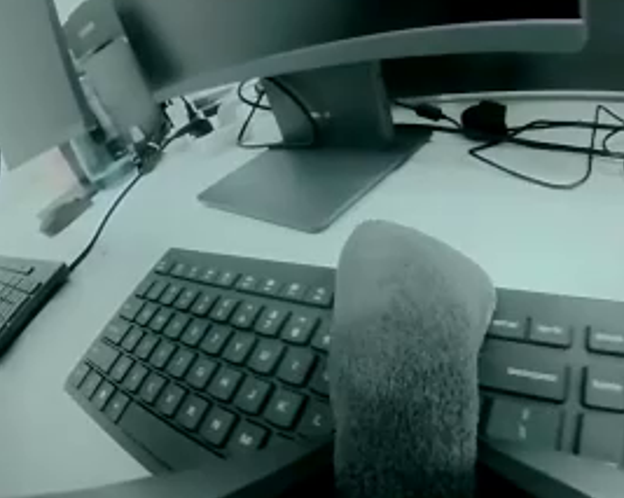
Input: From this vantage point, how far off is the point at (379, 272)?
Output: Roughly 112 millimetres.
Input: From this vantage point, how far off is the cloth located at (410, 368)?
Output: Roughly 89 millimetres.
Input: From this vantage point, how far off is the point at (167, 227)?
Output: Roughly 406 millimetres.
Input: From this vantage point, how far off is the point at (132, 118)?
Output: Roughly 835 millimetres.
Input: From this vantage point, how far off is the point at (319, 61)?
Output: Roughly 256 millimetres.
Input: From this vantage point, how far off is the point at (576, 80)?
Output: Roughly 321 millimetres.
